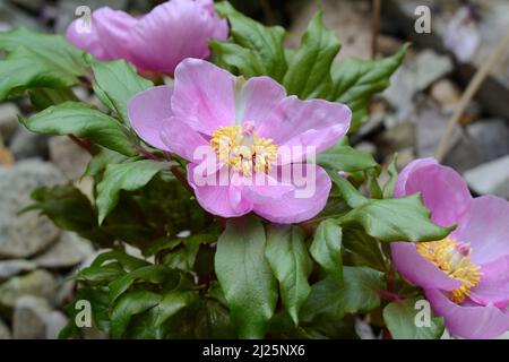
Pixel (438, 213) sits 55.1 cm from the camera.
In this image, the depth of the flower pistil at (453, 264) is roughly 54.3 cm.
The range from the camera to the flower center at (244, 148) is 51.2 cm.
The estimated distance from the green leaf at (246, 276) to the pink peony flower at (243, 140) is 5.8 cm.
